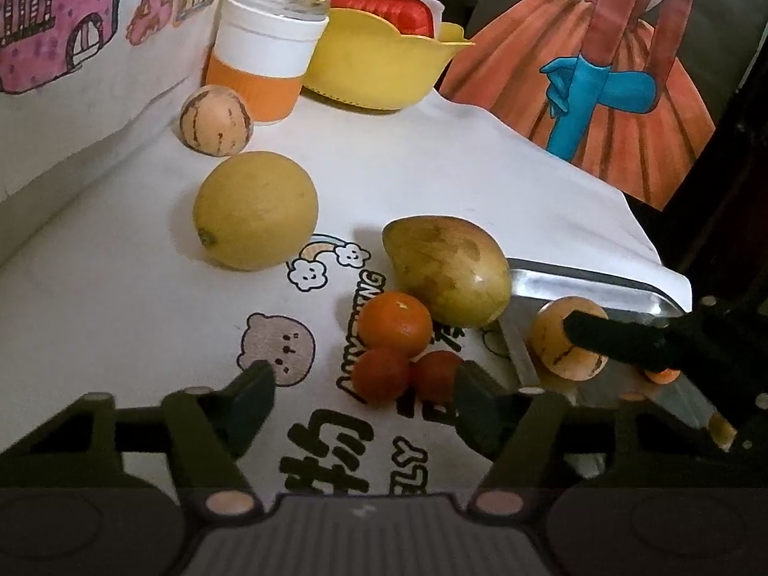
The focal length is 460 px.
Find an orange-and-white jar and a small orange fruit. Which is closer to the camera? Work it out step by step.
Orange-and-white jar: at (266, 36), depth ≈ 29.2 cm
Small orange fruit: at (393, 319), depth ≈ 19.4 cm
Depths: 19.4 < 29.2
Closer: small orange fruit
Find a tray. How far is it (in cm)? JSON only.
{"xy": [538, 283], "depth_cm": 28.2}
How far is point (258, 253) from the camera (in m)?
0.198
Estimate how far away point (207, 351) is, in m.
0.175
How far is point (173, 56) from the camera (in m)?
0.253
